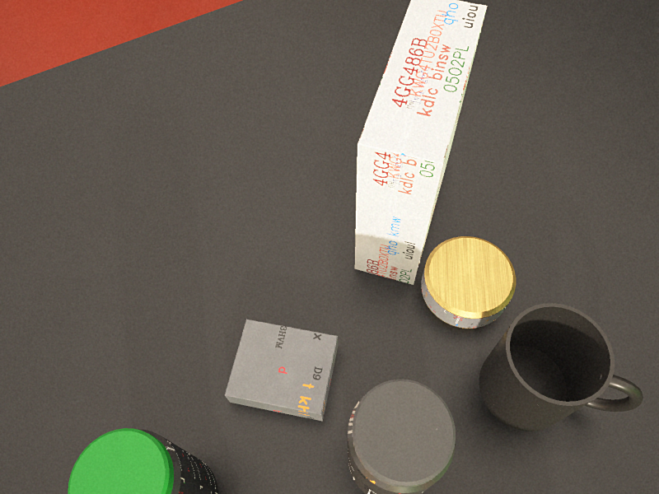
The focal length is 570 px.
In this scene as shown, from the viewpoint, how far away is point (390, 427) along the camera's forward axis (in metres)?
0.375

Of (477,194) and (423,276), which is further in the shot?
(477,194)

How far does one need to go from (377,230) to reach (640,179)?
325 millimetres

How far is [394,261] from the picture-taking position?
0.533 metres

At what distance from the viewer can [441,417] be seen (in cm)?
37.7

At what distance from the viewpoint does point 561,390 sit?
1.664 ft

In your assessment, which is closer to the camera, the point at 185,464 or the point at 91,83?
the point at 185,464

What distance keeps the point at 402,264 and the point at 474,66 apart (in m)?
0.312

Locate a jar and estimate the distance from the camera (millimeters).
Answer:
(399, 439), 371 millimeters

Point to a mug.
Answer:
[553,369]

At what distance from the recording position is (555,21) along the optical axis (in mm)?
732

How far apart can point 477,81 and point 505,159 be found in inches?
4.62

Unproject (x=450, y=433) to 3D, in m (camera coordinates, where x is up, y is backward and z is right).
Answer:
(-0.122, -0.372, 0.079)

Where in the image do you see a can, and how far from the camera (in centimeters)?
[468,281], 52.6 centimeters

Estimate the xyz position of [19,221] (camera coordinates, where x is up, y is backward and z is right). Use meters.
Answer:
(0.027, -0.613, -0.335)

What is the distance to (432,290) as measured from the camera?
1.720ft

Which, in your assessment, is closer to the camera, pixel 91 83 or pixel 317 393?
pixel 317 393

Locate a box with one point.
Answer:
(412,134)

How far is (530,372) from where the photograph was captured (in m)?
0.516

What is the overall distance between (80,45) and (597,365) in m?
1.720

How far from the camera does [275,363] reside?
0.502 m
